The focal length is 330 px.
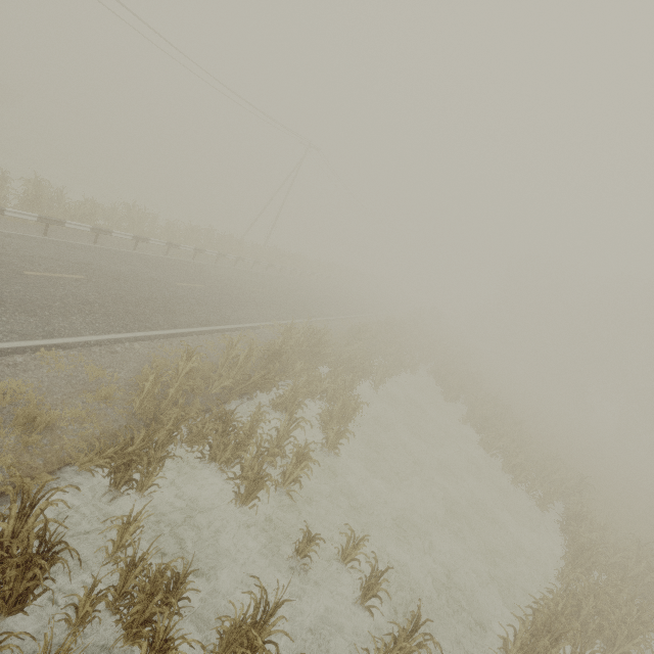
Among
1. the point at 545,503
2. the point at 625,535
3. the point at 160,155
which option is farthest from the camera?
the point at 160,155

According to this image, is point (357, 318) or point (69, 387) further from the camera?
point (357, 318)

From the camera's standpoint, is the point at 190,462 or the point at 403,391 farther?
the point at 403,391

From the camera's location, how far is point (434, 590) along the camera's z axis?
885 cm

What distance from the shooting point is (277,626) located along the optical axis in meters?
6.20

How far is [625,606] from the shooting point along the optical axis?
9.81m

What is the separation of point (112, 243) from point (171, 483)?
14.4 meters

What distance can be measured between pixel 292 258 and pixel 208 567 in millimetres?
30394

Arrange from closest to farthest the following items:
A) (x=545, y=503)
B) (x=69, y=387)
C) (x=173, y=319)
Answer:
(x=69, y=387)
(x=173, y=319)
(x=545, y=503)

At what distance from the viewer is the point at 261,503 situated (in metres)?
8.64

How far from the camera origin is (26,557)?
4.34 meters

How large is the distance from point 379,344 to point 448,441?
25.5 feet

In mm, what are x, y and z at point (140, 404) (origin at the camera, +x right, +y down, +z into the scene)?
(-4647, 1923, 8148)

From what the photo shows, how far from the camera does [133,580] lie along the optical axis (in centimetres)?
482

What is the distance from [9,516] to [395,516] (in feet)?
32.1

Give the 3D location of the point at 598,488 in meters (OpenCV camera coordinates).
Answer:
(16.89, 10.08, 20.36)

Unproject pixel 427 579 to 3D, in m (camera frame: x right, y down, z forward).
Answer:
(2.79, 7.01, 9.06)

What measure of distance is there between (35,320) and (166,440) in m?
5.35

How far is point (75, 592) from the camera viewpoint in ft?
17.0
